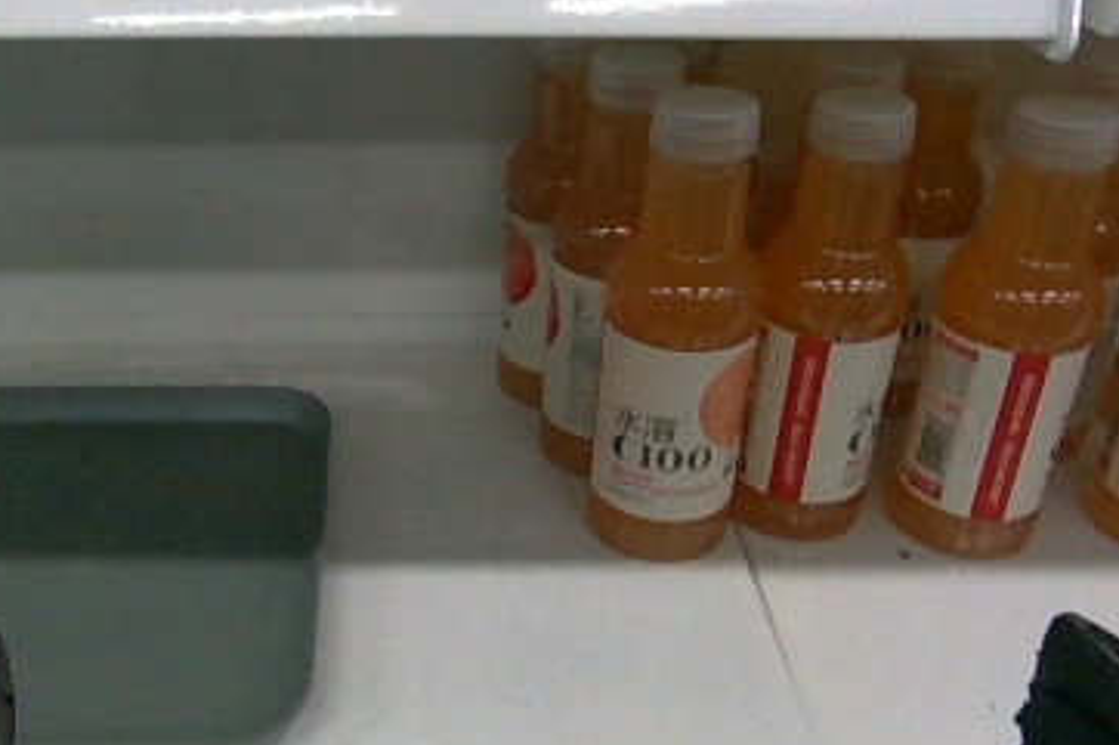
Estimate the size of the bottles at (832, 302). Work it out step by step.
Actual size ≈ 19.5 cm
Opposite edges: (804, 538), (859, 87)
Size in pixels = √((859 - 804)² + (538 - 87)²) = 454 px
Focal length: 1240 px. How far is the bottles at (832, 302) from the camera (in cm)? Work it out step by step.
Depth = focal length × actual size / size in pixels = 1240 × 19.5 / 454 = 53.3 cm
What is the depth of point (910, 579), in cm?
52.9
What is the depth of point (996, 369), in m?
0.50
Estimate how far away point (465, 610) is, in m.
0.51
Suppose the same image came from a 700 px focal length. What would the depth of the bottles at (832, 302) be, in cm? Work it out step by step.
Depth = focal length × actual size / size in pixels = 700 × 19.5 / 454 = 30.1 cm
